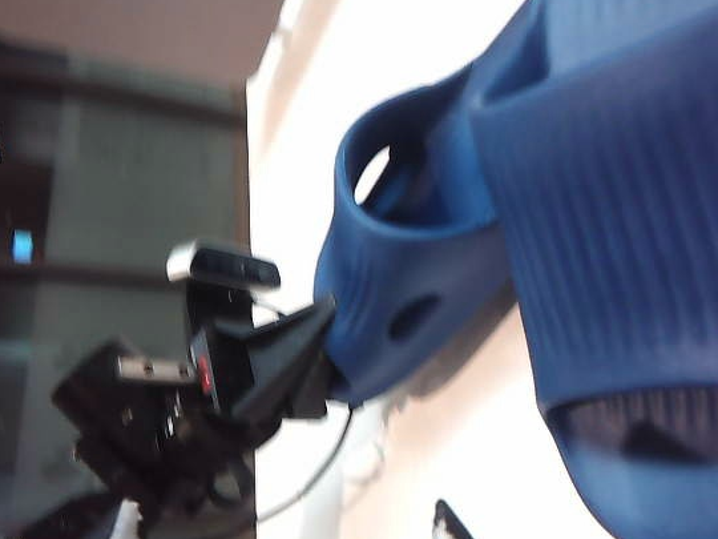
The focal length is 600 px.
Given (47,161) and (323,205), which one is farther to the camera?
(47,161)

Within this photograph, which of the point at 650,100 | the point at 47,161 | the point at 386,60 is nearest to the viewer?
the point at 650,100

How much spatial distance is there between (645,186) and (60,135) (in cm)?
355.5

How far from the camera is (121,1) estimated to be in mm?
670

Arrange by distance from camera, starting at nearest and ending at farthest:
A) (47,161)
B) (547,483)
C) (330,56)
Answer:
1. (547,483)
2. (330,56)
3. (47,161)

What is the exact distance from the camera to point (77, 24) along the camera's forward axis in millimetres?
687

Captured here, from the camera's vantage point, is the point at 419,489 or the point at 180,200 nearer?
the point at 419,489

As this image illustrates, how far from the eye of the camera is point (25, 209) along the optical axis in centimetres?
311.4

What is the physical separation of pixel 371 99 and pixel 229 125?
3.119 meters

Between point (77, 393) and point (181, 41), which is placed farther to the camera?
point (181, 41)

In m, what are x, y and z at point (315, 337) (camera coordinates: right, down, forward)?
(-0.023, 0.035, 0.313)

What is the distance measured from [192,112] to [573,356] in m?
3.519

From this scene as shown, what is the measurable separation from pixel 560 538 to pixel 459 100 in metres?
0.200

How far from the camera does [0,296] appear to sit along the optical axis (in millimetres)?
2991

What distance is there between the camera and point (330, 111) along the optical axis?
2.020 ft

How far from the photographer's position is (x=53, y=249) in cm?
310.0

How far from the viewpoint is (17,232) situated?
3.087 m

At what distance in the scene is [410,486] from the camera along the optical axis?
0.394 meters

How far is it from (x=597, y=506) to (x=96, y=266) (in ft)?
10.765

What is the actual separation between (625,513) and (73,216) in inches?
133.28

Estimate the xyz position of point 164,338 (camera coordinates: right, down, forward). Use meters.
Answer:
(-1.025, 0.364, 3.152)

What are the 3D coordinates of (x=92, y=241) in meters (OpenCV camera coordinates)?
(-1.400, -0.147, 3.151)

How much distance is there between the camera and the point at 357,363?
31.3 centimetres
